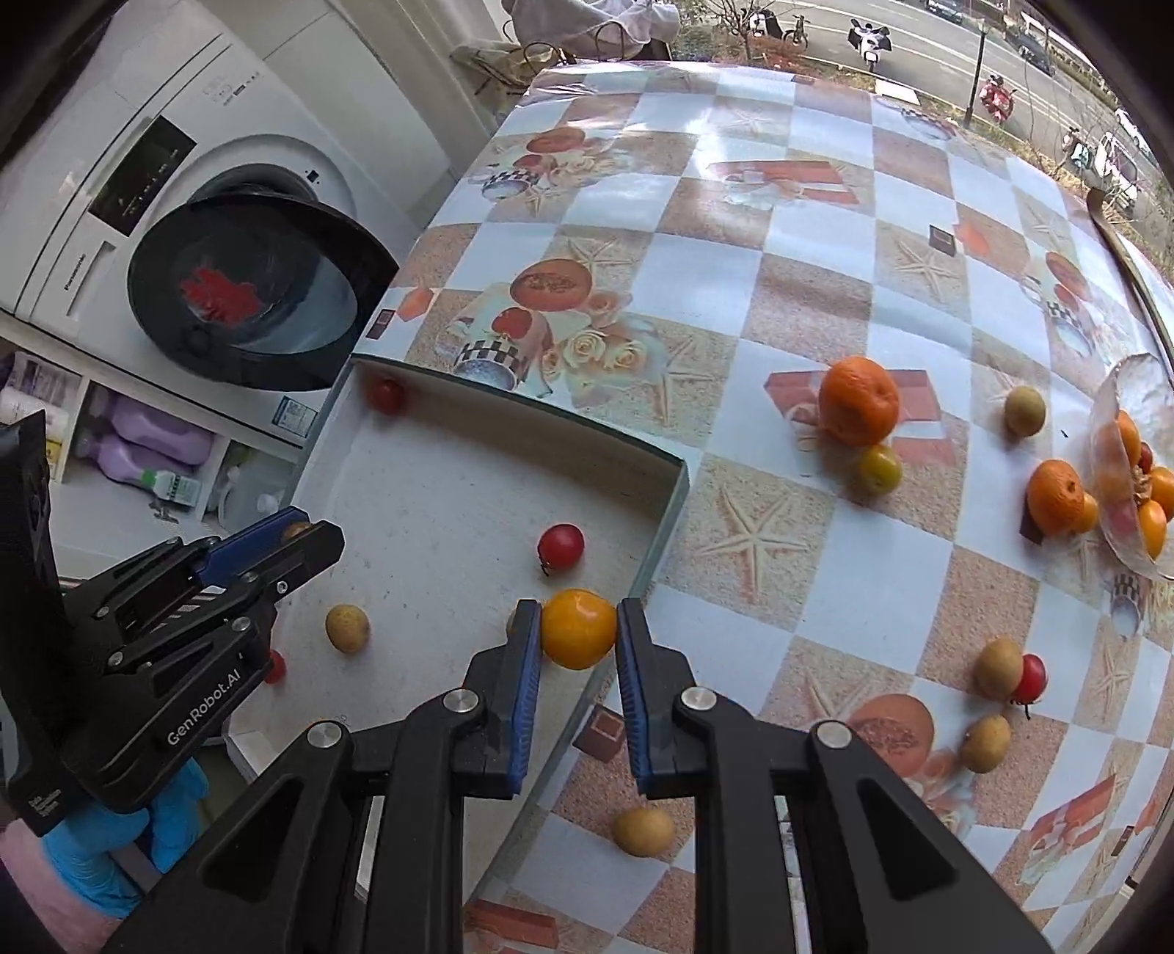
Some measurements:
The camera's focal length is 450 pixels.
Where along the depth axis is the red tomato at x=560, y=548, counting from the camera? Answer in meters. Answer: about 0.193 meters
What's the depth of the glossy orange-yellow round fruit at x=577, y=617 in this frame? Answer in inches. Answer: about 4.3 inches
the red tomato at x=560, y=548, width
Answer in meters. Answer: about 0.020 meters
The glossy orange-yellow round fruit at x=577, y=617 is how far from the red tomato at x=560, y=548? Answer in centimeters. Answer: about 8.5 centimeters
